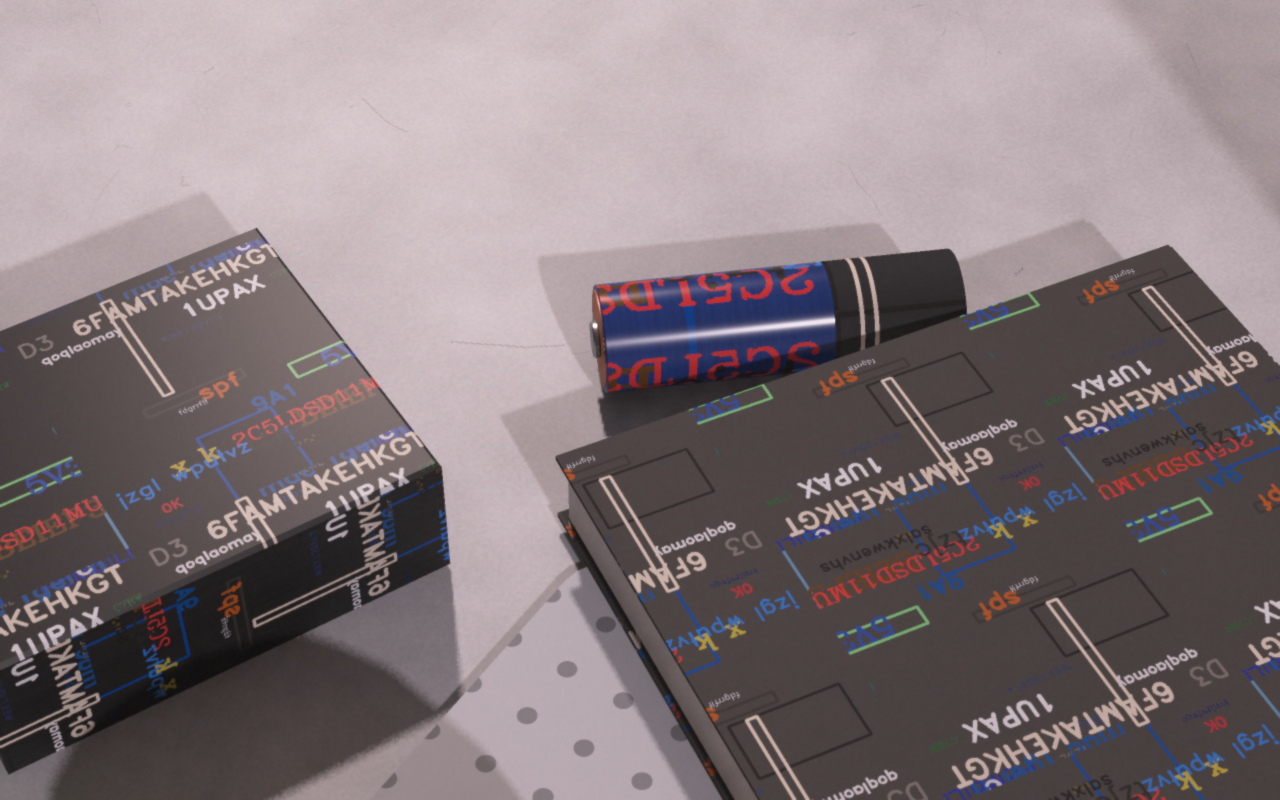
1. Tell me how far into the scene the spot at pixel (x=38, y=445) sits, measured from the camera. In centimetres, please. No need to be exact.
~41 centimeters
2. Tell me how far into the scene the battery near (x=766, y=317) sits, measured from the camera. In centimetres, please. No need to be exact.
~44 centimeters
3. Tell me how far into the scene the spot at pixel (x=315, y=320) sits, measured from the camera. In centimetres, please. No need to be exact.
~43 centimeters
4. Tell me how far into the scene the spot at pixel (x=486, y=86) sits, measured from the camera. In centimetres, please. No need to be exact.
~52 centimeters
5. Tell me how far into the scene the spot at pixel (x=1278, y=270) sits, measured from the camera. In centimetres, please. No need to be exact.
~48 centimeters
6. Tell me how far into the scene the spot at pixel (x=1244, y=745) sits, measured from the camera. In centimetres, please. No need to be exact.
~38 centimeters
